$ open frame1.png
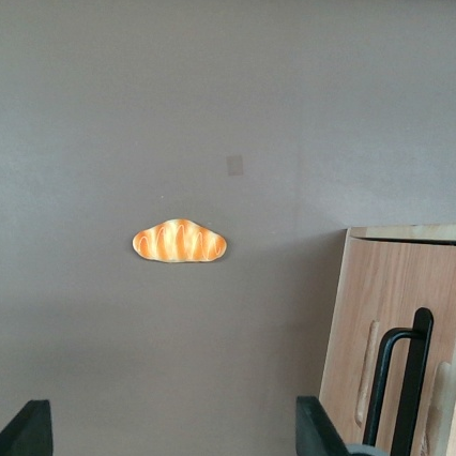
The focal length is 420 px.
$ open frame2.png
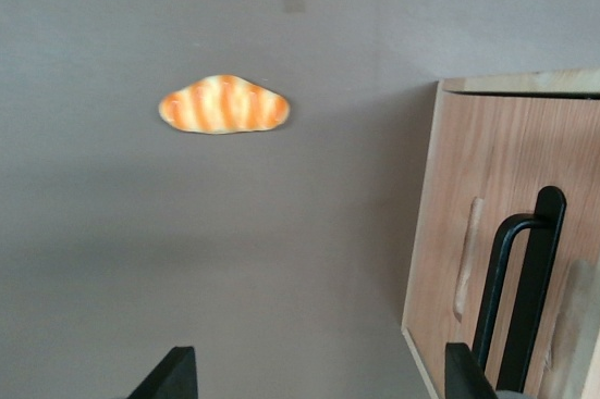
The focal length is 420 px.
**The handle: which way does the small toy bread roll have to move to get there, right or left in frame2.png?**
right

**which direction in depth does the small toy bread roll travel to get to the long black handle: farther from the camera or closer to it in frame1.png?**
closer

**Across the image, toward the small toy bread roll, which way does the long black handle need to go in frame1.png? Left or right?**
left

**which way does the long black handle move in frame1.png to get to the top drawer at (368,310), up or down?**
up

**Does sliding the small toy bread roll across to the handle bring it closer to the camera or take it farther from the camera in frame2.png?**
closer

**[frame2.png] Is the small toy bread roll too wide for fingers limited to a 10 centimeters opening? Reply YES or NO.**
NO

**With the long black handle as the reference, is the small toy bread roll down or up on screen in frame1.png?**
up

